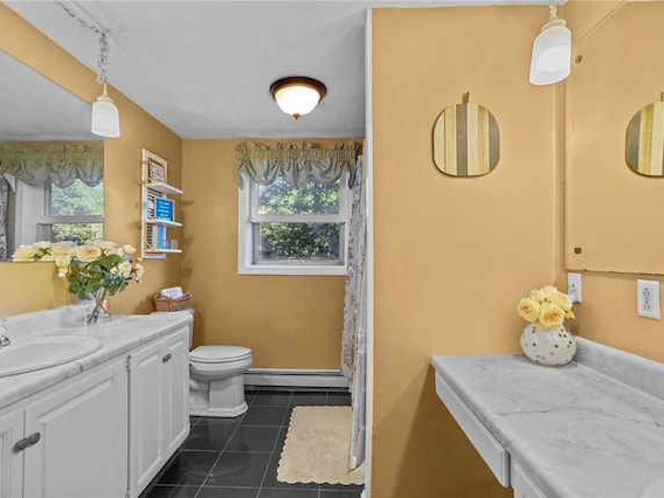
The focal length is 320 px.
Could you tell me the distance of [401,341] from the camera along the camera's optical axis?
1.48 meters

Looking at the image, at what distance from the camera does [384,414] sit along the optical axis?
4.88 feet

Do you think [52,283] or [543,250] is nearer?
[543,250]

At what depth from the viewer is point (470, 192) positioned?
4.86ft

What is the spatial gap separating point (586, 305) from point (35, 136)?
2.68 m

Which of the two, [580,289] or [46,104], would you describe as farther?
[46,104]

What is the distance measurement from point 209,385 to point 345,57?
8.47ft

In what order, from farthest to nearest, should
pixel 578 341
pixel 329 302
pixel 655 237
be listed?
pixel 329 302 > pixel 578 341 > pixel 655 237

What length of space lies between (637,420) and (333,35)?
6.46 feet

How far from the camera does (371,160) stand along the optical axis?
149 centimetres

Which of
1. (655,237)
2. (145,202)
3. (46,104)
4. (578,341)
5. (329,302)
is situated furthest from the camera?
(329,302)

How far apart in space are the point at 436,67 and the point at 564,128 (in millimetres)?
633

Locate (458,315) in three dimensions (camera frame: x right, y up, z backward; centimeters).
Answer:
(58, -30, -148)

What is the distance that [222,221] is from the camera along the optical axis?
322cm

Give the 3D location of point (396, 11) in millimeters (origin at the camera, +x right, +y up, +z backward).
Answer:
(302, 1104, -1501)

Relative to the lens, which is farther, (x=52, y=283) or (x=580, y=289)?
(x=52, y=283)

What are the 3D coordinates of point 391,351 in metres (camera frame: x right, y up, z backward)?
(0.27, -0.47, -1.48)

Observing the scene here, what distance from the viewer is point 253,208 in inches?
131

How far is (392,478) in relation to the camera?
1.48 m

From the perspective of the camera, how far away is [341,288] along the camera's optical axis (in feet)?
10.4

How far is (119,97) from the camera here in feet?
7.47

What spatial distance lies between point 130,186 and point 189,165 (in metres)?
0.94

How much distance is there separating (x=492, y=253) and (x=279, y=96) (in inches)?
64.2
